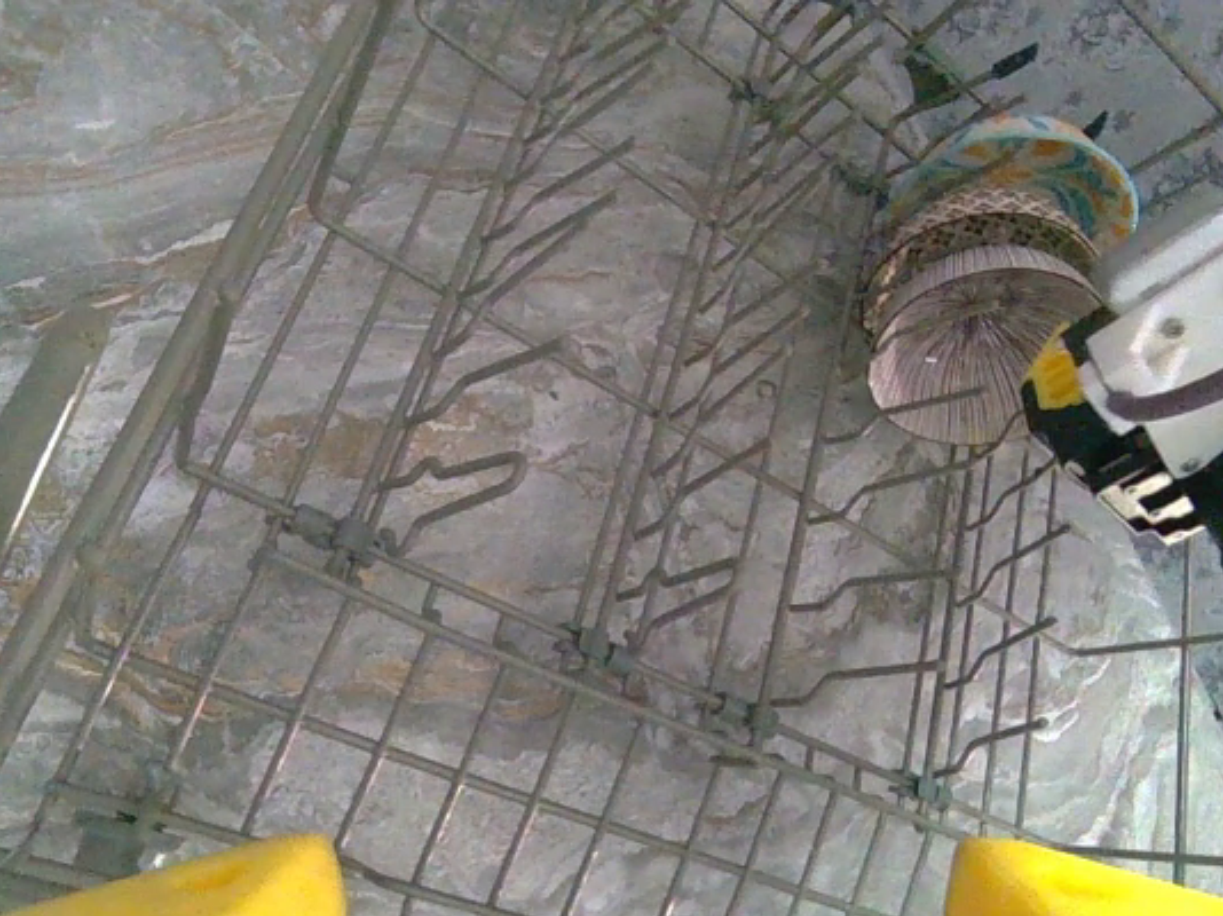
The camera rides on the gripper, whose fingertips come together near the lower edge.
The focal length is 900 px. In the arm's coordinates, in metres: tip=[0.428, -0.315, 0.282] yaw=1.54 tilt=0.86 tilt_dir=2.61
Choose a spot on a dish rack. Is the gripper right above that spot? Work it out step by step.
Dish rack: at (466, 566)
Where the gripper would land: (279, 832)
Error right in the picture ~ 0.063 m
Error up in the picture ~ 0.105 m
Picture right, in the arm's axes = (cos(yaw), sin(yaw)) = (cos(1.54), sin(1.54)) = (0.031, 1.000)
Picture up, in the arm's axes = (-sin(yaw), cos(yaw)) = (-1.000, 0.031)
Move = error right * picture right + error up * picture up = 0.063 * (0.031, 1.000) + 0.105 * (-1.000, 0.031) = (-0.103, 0.066) m
New position = tip + move = (0.428, -0.315) + (-0.103, 0.066) = (0.325, -0.249) m
Distance to move = sqrt((-0.103)**2 + 0.066**2) = 0.122 m
Lined up (within 0.02 m)? 0.122 >= 0.02, so no
